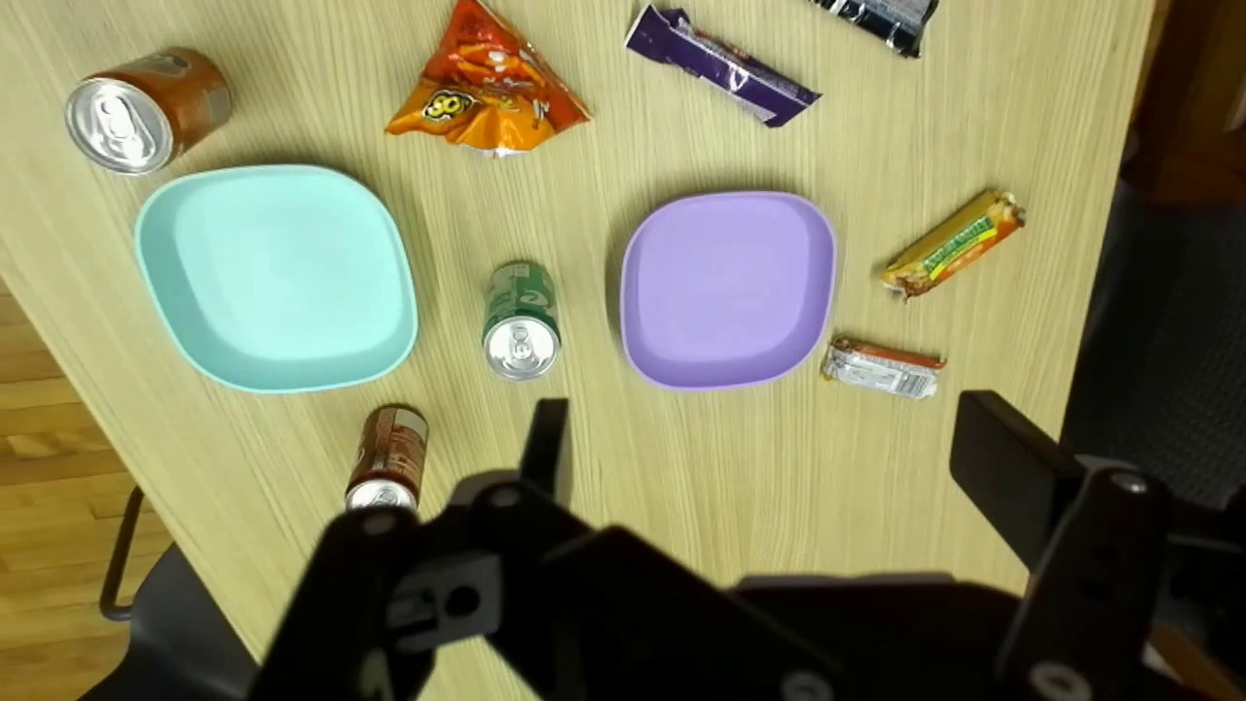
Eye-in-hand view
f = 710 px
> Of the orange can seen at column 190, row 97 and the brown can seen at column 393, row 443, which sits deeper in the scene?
the brown can
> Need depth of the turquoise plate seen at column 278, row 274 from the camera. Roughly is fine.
approx. 22 in
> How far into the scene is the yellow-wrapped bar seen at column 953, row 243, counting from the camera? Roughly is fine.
approx. 24 in
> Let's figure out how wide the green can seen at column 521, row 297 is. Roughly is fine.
approx. 2 in
